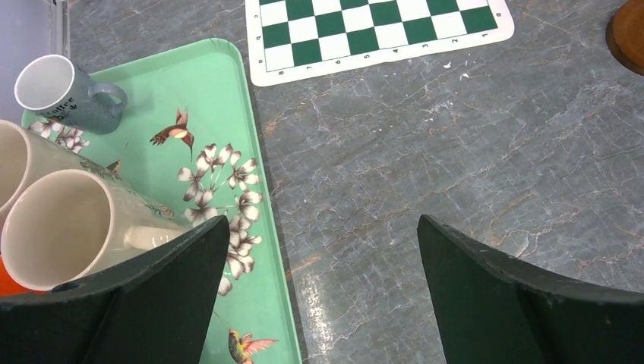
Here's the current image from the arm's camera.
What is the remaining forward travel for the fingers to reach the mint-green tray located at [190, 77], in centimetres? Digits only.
30.6
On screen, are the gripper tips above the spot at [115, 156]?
no
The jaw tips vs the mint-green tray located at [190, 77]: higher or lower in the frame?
lower
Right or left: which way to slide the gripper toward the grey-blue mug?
left
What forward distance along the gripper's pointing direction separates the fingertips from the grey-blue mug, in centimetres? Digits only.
23.6
